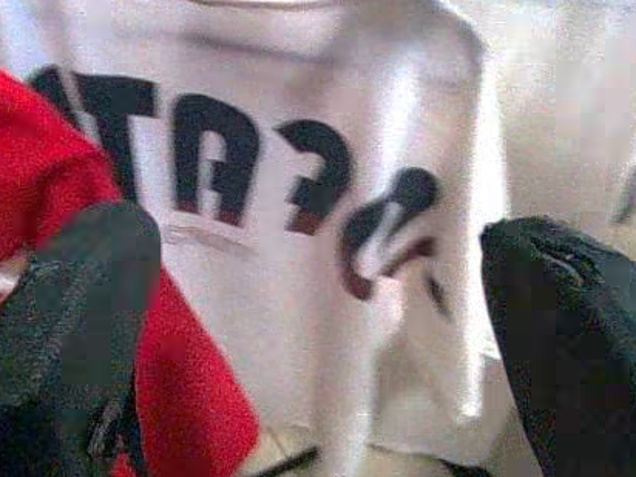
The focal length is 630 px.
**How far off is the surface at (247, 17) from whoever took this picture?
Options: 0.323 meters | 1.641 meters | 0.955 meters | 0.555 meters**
0.323 meters

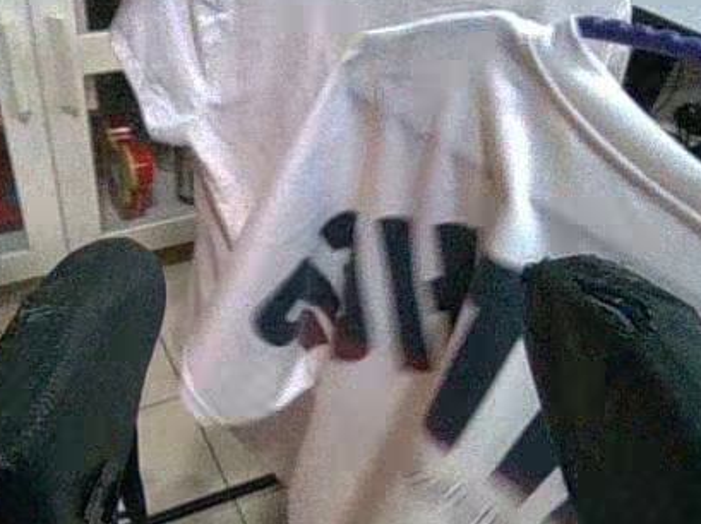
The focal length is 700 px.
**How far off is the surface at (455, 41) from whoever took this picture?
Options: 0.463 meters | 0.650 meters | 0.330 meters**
0.330 meters

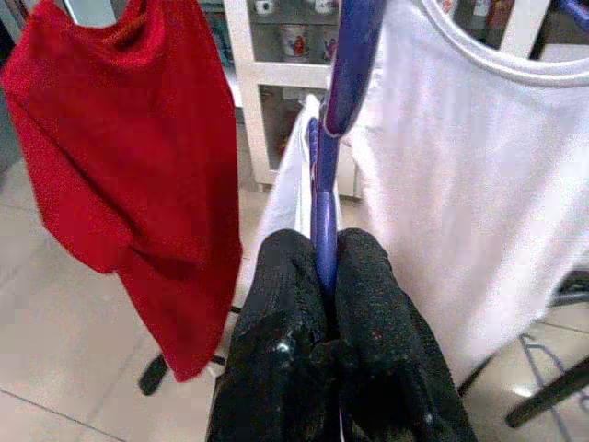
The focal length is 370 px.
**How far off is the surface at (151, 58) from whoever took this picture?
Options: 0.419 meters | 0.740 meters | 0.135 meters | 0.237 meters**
0.419 meters

